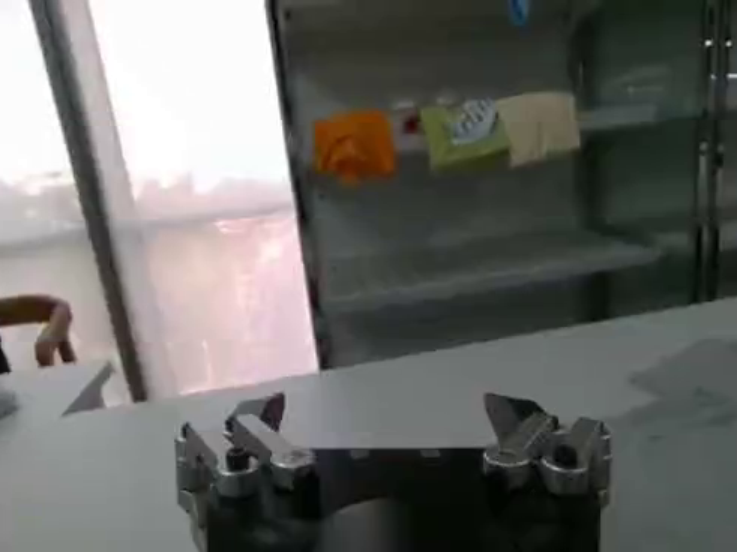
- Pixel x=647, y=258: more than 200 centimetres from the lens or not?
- nope
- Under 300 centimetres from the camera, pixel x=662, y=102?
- yep
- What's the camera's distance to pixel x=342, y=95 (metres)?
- Depth: 1.498 metres.
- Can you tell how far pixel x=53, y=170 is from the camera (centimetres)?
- I'd say 164.5 centimetres.
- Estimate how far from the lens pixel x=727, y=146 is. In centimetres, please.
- It's roughly 169.9 centimetres from the lens.
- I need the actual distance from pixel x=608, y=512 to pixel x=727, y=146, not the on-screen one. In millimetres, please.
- The distance is about 1793 millimetres.
